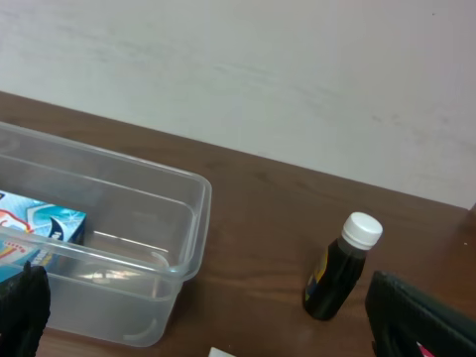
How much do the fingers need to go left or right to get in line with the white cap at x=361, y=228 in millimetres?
right 132
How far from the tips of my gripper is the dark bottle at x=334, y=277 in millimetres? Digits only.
239
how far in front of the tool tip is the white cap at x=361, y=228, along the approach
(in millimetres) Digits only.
163
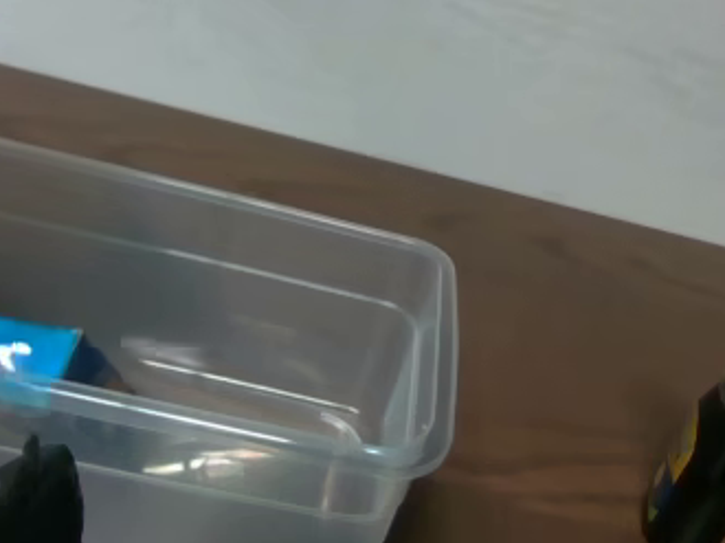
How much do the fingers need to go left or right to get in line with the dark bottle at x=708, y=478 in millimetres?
right 116
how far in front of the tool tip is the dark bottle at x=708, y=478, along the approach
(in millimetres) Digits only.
160
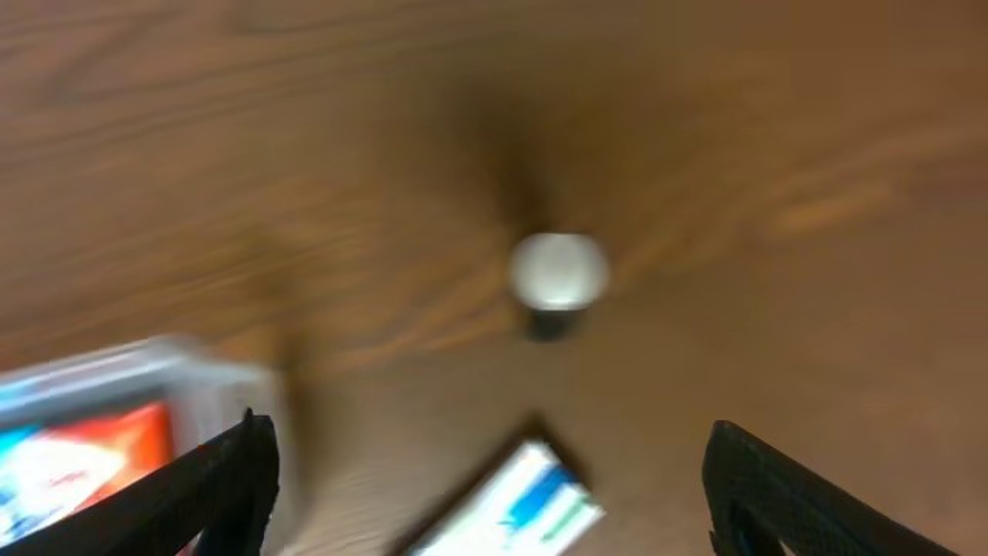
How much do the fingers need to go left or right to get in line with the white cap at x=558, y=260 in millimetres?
right 27
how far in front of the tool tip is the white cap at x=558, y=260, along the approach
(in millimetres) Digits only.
113
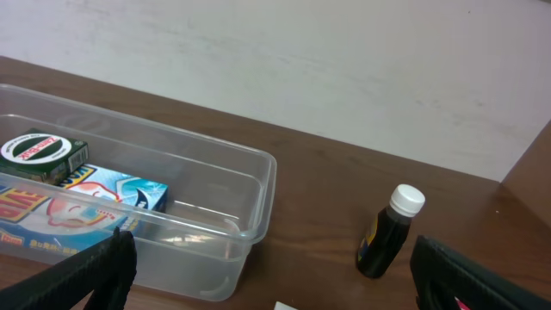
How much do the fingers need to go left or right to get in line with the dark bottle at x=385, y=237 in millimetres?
right 118
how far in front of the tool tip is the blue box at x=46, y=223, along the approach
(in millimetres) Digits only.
99
